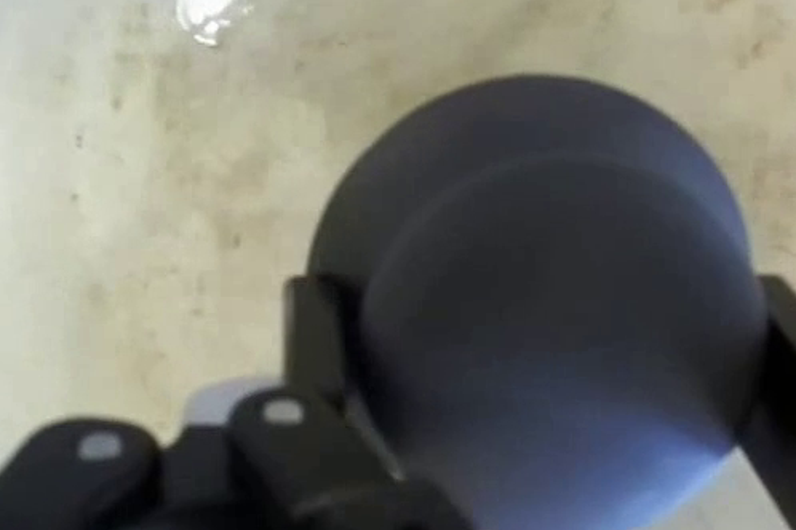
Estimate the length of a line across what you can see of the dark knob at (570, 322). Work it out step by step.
Real size ≈ 6.4 cm
Endpoints: (393, 126), (707, 475)
Size in pixels = sqrt((707 - 393)^2 + (475 - 126)^2) = 469 px
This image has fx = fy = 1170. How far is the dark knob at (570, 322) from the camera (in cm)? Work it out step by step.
Distance from the camera = focal length * real size / size in pixels = 1170 * 6.4 / 469 = 16.0 cm
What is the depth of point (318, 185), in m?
0.265
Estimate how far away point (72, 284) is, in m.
0.265
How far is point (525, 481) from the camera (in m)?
0.153
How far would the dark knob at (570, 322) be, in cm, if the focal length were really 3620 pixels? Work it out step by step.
Distance from the camera = focal length * real size / size in pixels = 3620 * 6.4 / 469 = 49.4 cm
